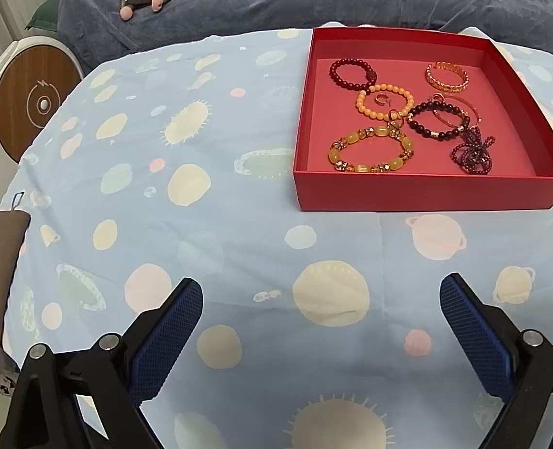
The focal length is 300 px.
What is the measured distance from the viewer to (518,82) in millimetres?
216

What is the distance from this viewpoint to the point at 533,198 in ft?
0.591

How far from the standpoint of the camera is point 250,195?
25.8 centimetres

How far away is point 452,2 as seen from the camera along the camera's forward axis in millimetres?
571

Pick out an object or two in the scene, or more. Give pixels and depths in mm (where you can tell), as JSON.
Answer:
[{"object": "wooden disc", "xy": [40, 102]}, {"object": "shallow red box", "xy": [435, 194], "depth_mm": 196}, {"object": "gold cuff", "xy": [447, 76], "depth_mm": 295}, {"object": "blue tablecloth", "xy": [222, 216], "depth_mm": 252}, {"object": "purple bead strand", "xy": [473, 156]}]

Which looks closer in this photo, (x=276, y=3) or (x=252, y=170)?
(x=252, y=170)

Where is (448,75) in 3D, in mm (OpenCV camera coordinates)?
(215, -188, 297)

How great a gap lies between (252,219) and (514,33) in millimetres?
991

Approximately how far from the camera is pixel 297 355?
0.189 meters

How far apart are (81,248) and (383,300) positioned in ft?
0.948

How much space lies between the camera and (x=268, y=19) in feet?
2.393

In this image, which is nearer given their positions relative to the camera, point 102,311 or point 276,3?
point 102,311

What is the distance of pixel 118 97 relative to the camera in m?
0.397

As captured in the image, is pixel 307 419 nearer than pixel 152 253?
Yes

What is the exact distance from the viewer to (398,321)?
186mm

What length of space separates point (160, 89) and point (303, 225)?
12.08 inches

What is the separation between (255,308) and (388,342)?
0.095 metres

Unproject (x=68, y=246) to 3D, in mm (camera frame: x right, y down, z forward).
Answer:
(-230, 30, 269)
